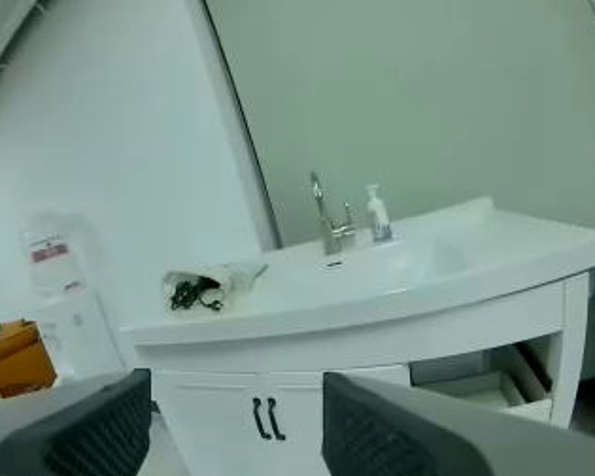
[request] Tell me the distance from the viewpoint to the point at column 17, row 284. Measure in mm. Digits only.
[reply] 1632
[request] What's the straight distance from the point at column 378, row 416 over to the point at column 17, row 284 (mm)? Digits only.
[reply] 2795
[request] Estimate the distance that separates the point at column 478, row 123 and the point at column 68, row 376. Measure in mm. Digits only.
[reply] 2204
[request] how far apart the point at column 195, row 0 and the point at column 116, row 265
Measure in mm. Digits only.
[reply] 1350
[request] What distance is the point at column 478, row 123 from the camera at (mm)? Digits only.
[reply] 908
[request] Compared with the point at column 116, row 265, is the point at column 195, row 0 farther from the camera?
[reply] No.
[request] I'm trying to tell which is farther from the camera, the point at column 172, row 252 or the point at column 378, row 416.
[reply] point at column 172, row 252
